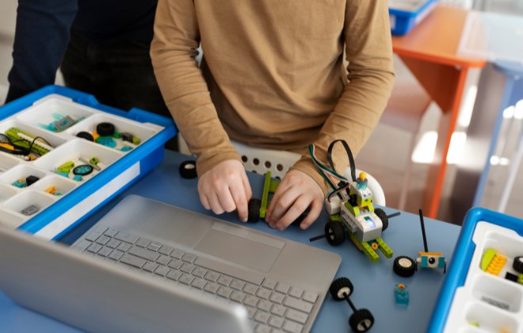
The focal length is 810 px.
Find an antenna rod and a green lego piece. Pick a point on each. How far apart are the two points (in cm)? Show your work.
Antenna rod: at (423, 231), depth ~ 108.1 cm
Green lego piece: at (265, 195), depth ~ 115.2 cm
Gap across the image ~ 21.6 cm
Depth gap = 115.2 - 108.1 = 7.1 cm
Straight-line distance = sqrt(gap across the image**2 + depth gap**2) = sqrt(21.6**2 + 7.1**2) = 22.7 cm
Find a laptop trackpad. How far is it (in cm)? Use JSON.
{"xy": [239, 249], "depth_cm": 106.9}
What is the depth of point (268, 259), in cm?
105.2
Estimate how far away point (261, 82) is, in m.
1.255
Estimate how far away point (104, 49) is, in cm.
147.9
